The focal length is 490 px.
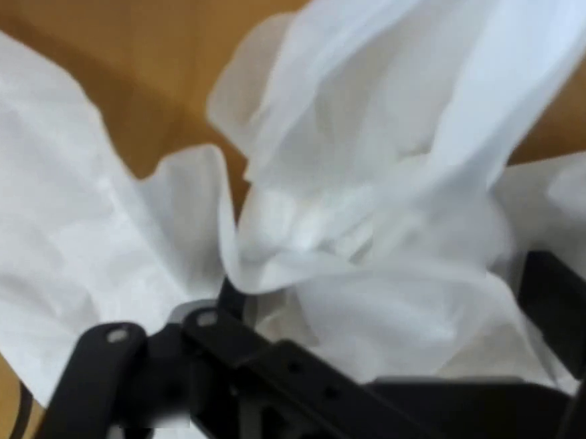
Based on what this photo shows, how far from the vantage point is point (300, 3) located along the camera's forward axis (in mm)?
113

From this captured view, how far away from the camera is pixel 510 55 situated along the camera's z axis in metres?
0.118

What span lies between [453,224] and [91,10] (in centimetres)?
10.7

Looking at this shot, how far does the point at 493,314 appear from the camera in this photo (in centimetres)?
14.4

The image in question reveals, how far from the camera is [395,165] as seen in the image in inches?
5.21

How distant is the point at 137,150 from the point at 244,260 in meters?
0.043

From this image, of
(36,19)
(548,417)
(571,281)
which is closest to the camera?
(548,417)

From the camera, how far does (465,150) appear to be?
5.07 inches

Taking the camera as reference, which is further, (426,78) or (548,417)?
(426,78)

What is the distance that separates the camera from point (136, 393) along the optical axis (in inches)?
3.67

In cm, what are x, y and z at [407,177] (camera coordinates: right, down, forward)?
(3.1, -1.1, 13.3)

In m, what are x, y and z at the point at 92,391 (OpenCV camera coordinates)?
(-0.037, 0.031, 0.090)

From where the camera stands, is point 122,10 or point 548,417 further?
point 122,10

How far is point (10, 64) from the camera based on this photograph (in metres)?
0.113

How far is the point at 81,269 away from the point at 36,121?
0.043 meters

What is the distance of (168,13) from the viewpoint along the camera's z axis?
0.112 m

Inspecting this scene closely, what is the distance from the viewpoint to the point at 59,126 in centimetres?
12.0

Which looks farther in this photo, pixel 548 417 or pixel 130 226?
pixel 130 226

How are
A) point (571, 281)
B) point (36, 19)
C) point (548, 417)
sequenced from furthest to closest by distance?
1. point (571, 281)
2. point (36, 19)
3. point (548, 417)

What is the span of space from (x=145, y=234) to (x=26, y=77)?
47 mm

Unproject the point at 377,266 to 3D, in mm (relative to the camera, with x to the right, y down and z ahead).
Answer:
(24, 14, 142)

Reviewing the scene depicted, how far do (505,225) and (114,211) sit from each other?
11.0 cm

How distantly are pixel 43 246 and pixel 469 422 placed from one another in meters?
0.115
